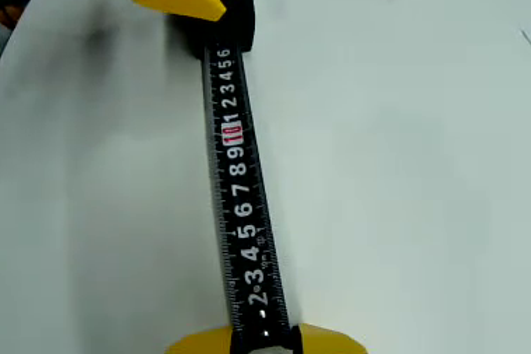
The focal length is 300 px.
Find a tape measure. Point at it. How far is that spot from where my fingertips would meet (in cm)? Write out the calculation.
Where the fingertips would meet: at (276, 322), depth ≈ 12.5 cm
Tape measure: at (254, 288), depth ≈ 11.5 cm
Ahead = object depth − fingertip depth = 11.5 − 12.5 = -1.0 cm
Right of the fingertips ≈ -1.0 cm
Down from the fingertips ≈ -2.1 cm
Total distance = √(ahead² + right² + down²) = √((-1.0)² + (-1.0)² + (-2.1)²) = 2.5 cm
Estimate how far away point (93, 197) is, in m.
0.15
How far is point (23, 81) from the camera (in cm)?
18.8
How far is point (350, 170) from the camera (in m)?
0.15
